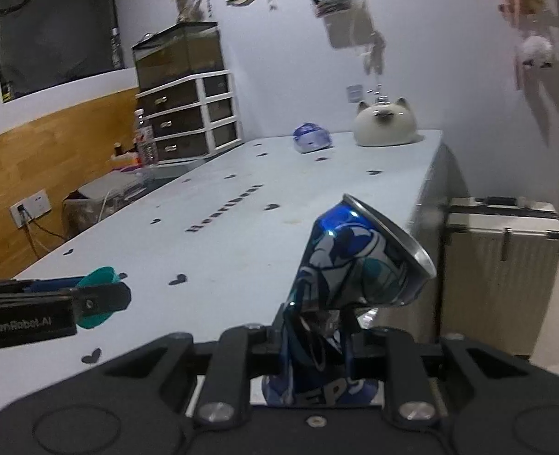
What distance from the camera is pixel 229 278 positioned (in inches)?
16.55

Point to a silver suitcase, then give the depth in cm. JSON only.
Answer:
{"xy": [503, 273], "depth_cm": 78.9}

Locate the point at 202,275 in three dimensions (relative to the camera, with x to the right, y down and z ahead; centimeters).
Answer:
(-10.2, 6.2, 43.9)

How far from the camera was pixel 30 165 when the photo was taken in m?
1.05

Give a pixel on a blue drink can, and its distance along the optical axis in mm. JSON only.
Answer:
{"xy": [353, 273], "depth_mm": 117}

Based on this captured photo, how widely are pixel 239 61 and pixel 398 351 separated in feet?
4.20

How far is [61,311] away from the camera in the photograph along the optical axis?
14.4cm

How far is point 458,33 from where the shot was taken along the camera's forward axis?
764 millimetres

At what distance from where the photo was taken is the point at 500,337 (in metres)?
0.87

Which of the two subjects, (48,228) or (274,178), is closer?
(274,178)

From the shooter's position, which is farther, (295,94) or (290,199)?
(295,94)

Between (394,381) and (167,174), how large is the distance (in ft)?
3.92

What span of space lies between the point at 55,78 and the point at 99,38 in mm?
318

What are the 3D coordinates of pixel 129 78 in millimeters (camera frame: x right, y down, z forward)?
(-731, -698, 1415)

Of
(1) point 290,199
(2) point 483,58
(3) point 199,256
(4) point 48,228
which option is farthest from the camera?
(4) point 48,228

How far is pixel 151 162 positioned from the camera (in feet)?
4.10

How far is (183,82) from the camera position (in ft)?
3.46

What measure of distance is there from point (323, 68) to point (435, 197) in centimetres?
59.9

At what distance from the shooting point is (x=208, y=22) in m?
1.08
